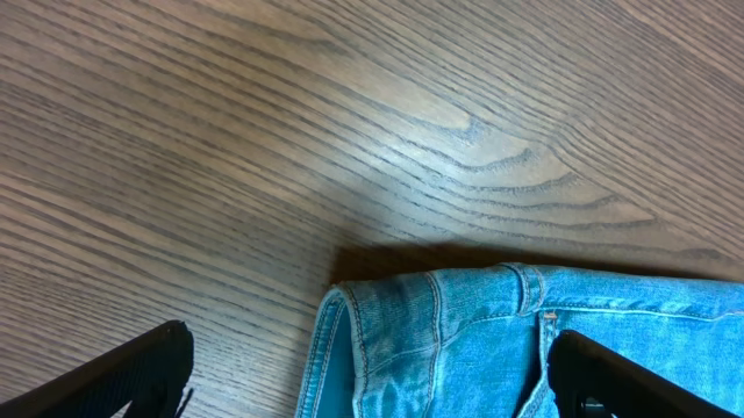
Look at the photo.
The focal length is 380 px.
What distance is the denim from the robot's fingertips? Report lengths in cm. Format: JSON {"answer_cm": 9.2}
